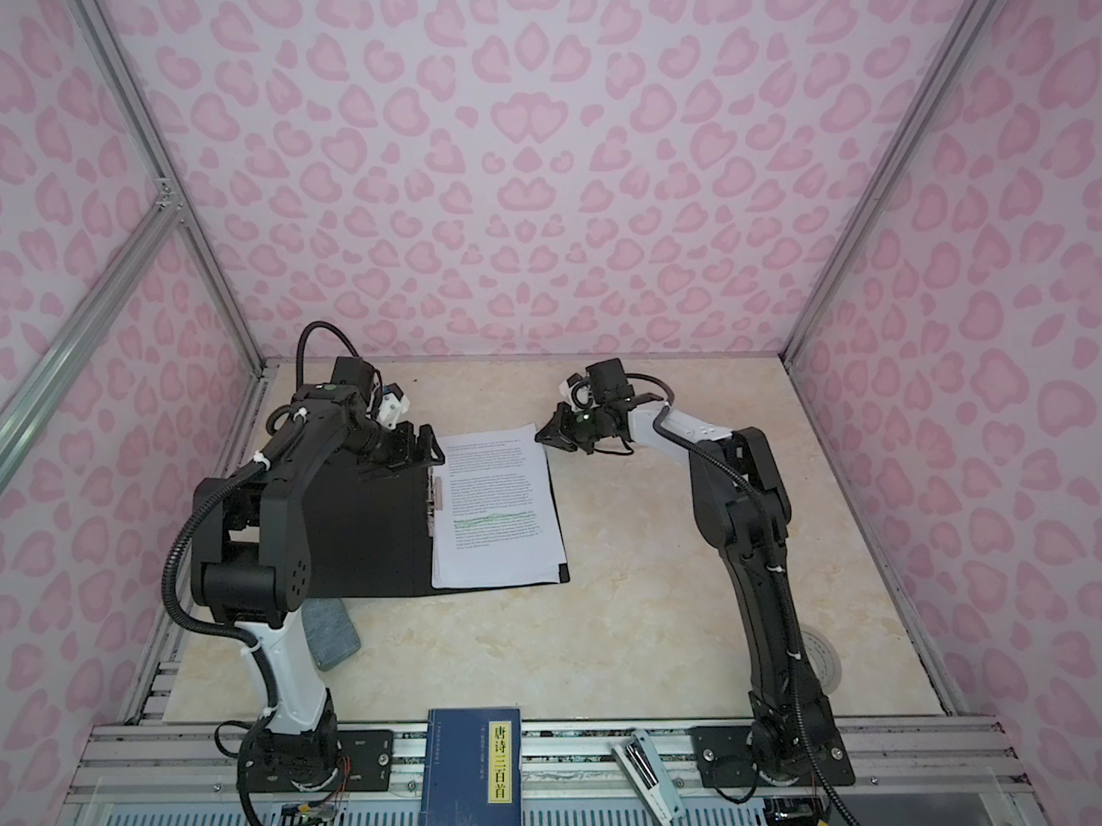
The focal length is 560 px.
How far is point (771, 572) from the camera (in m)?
0.651
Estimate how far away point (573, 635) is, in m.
0.861
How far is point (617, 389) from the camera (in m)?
0.920
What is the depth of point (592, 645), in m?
0.850
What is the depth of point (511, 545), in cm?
94.8
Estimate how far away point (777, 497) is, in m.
0.657
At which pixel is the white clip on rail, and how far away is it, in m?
(637, 750), 0.737 m
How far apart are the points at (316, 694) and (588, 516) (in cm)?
52.1
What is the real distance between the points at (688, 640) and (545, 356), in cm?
64.3
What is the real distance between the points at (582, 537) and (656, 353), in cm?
50.8
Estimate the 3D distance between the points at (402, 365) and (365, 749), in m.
0.731
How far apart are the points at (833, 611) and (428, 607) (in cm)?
64.0
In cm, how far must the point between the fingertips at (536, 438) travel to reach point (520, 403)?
11.4
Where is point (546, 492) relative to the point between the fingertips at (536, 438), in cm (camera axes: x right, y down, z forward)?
1.3, 9.4, -6.6
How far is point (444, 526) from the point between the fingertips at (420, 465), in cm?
11.9
